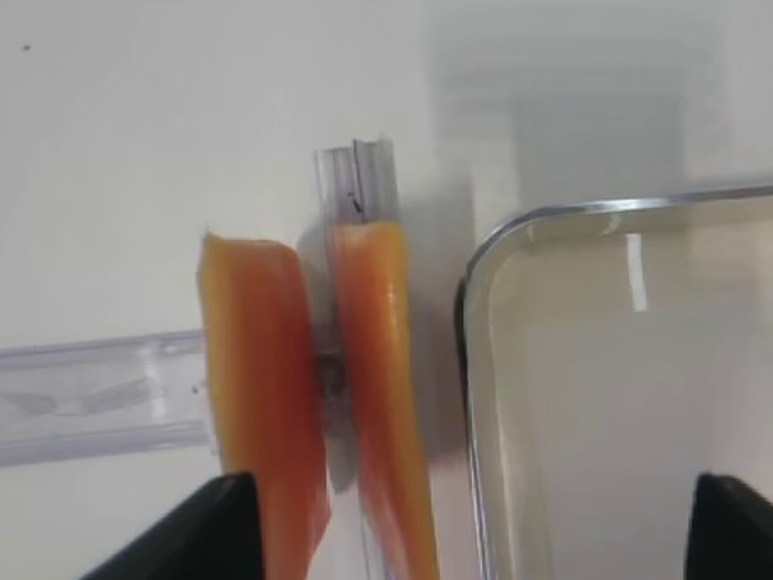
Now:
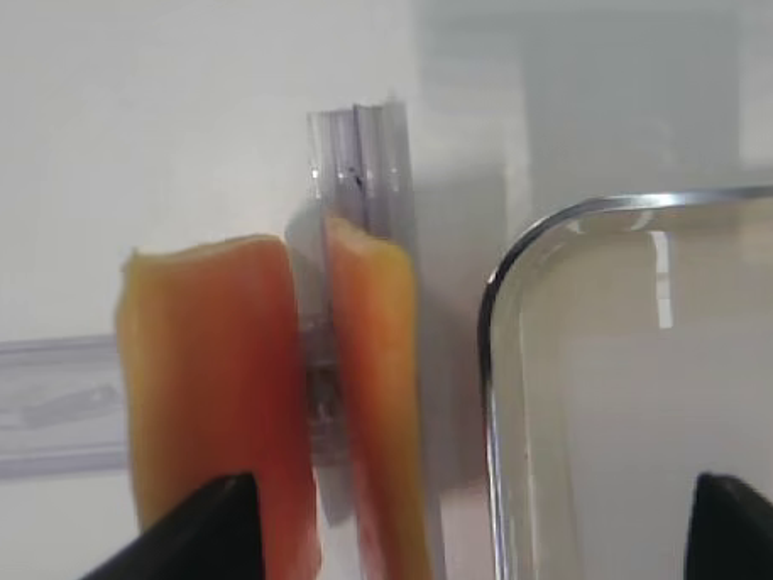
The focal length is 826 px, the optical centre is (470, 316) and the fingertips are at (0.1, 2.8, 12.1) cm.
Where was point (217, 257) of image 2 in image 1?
[260, 249]
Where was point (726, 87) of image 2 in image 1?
[667, 117]
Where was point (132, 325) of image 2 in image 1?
[210, 293]
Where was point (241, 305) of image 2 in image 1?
[273, 295]
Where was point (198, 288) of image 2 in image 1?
[250, 271]
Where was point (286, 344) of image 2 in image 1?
[301, 335]
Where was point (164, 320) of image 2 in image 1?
[231, 292]
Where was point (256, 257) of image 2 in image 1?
[282, 258]
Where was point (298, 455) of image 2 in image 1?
[311, 428]
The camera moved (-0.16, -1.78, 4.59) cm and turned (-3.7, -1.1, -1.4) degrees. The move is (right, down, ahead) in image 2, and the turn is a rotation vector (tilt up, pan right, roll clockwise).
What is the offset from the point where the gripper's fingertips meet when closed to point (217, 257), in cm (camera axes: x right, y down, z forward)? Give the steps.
Match in image 1: (260, 249)
Lens distortion: small
Without the rotation = (260, 249) rotated by (3.7, 1.1, 1.4) degrees = (278, 190)
Disparity in y = 190 − 257 = -67 px
Pixels from centre = 190 − 316 = -126 px
Depth = (focal length × move down − pixels from centre × move ahead) / disparity = (826 × (-1.78) − (-126) × 4.59) / (-67) = (-1470.28 − (-578.34)) / (-67) = -891.94 / (-67) = 13.3 cm
Right of the camera = (x − centre x) × depth / focal length = (217 − 470) × 13.3 / 826 = -4.1 cm
Down from the camera = (y − centre y) × depth / focal length = (257 − 316) × 13.3 / 826 = -1.0 cm
Offset = (right, down, depth) − fingertips = (-4.1, -1.0, 13.3) − (0.1, 2.8, 12.1) = (-4.2, -3.8, 1.2) cm
Would closing now pinch that exact spot? no
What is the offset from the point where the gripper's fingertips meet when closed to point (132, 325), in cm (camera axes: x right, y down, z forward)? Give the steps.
Match in image 1: (210, 293)
Lens distortion: small
Without the rotation = (210, 293) rotated by (3.7, 1.1, 1.4) degrees = (228, 234)
Disparity in x = 228 − 132 = 96 px
Pixels from centre = 228 − 470 = -242 px
Depth = (focal length × move right − pixels from centre × move ahead) / disparity = (826 × (-0.16) − (-242) × 4.59) / 96 = (-132.16 − (-1110.78)) / 96 = 978.62 / 96 = 10.2 cm
Right of the camera = (x − centre x) × depth / focal length = (132 − 470) × 10.2 / 826 = -4.2 cm
Down from the camera = (y − centre y) × depth / focal length = (325 − 316) × 10.2 / 826 = 0.1 cm
Offset = (right, down, depth) − fingertips = (-4.2, 0.1, 10.2) − (0.1, 2.8, 12.1) = (-4.3, -2.7, -1.9) cm
Would closing now pinch that exact spot? no
